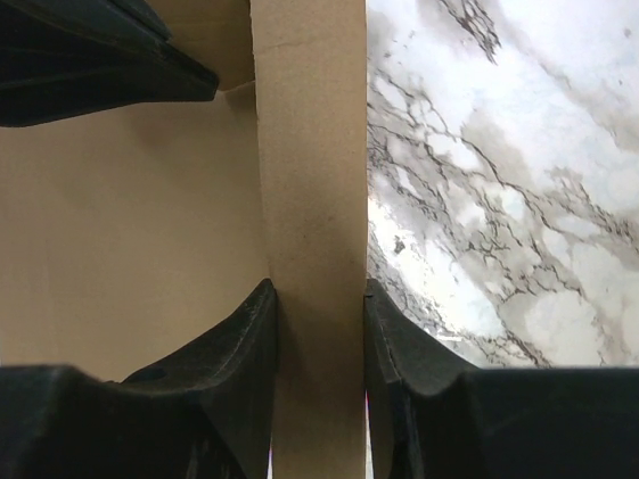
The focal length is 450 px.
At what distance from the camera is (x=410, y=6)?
23.7 centimetres

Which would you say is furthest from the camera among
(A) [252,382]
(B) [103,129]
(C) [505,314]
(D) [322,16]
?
(C) [505,314]

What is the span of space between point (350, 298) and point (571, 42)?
0.219 m

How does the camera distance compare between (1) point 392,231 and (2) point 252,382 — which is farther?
(1) point 392,231

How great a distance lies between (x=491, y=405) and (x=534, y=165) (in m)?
0.256

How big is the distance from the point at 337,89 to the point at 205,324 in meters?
0.181

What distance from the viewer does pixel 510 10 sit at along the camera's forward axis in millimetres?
239

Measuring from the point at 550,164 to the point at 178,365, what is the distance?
246 millimetres

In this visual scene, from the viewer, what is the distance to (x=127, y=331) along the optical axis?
0.853 feet

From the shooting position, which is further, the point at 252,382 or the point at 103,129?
the point at 103,129

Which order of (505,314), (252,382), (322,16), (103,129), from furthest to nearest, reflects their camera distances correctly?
(505,314) → (103,129) → (322,16) → (252,382)

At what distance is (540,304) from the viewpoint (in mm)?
269

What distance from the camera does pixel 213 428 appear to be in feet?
0.208

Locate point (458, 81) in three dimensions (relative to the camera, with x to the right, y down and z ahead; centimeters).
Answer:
(7.8, -8.9, 24.4)

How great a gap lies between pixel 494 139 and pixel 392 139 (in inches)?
2.35

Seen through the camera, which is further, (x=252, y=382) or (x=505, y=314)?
(x=505, y=314)

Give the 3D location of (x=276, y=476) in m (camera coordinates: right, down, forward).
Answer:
(-0.013, 0.073, 0.140)

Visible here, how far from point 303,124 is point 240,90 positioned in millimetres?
133

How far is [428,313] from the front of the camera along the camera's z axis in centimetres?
26.6

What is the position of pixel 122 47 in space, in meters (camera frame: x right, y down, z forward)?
(-0.063, -0.061, 0.143)

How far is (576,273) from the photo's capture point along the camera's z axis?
0.266m

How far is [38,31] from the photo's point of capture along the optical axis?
13.2 cm

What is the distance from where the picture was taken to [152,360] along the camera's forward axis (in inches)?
10.36
